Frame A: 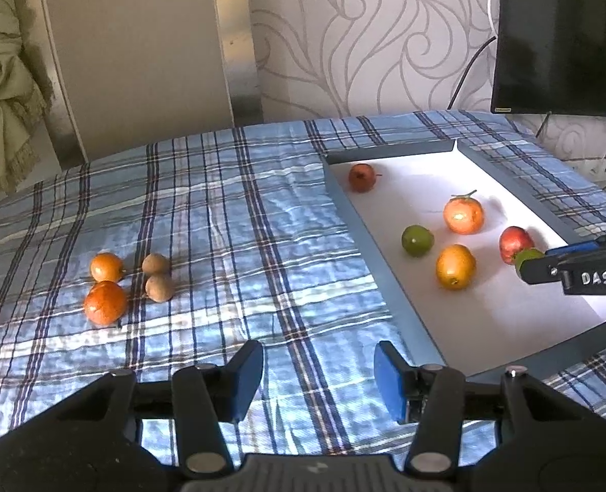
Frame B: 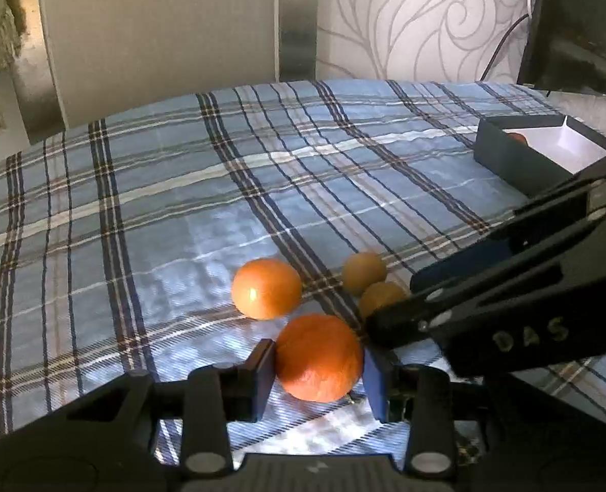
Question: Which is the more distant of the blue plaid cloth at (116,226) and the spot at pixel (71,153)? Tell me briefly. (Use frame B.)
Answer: The spot at pixel (71,153).

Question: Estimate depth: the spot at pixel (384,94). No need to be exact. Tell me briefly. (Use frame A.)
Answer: About 712 millimetres.

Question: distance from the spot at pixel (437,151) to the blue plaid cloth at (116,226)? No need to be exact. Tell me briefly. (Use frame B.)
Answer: Estimated: 286 millimetres.

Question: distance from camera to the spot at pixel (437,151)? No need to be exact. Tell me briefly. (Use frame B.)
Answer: It's about 341 millimetres away.

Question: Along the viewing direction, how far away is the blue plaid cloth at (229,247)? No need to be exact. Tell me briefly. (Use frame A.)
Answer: I'd say 365 millimetres.

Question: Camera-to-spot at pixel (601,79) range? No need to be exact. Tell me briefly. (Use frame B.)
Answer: That's 742 millimetres.

